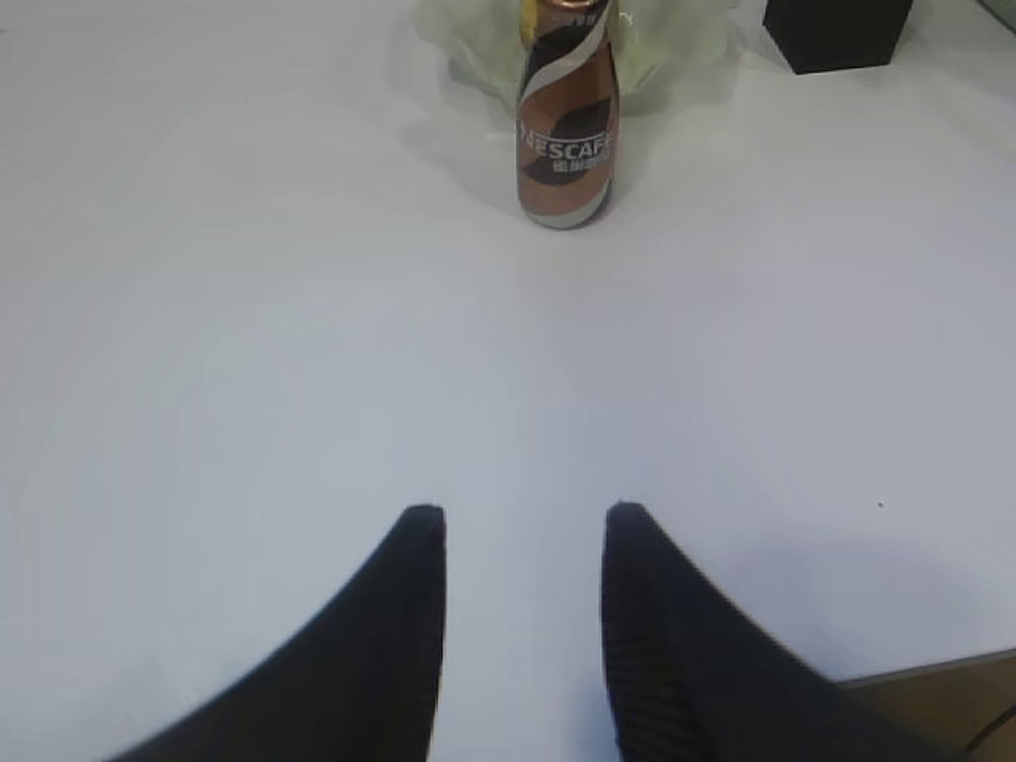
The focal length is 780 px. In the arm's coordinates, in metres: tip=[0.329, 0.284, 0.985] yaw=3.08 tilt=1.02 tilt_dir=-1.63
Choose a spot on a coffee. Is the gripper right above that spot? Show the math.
Coffee: pixel (565, 121)
Where the gripper would land: below the image
Offset right in the image ~ 0.026 m
Offset up in the image ~ 0.299 m
Image right, in the arm's axes = (cos(yaw), sin(yaw)) = (cos(3.08), sin(3.08)) = (-0.998, 0.062)
Image up, in the arm's axes = (-sin(yaw), cos(yaw)) = (-0.062, -0.998)
Move = offset right * image right + offset up * image up = 0.026 * (-0.998, 0.062) + 0.299 * (-0.062, -0.998) = (-0.044, -0.297) m
Goal = tip + move = (0.329, 0.284) + (-0.044, -0.297) = (0.285, -0.013) m
Length of the move = sqrt((-0.044)**2 + (-0.297)**2) = 0.300 m
Lined up (within 0.02 m)? 0.300 >= 0.02, so no
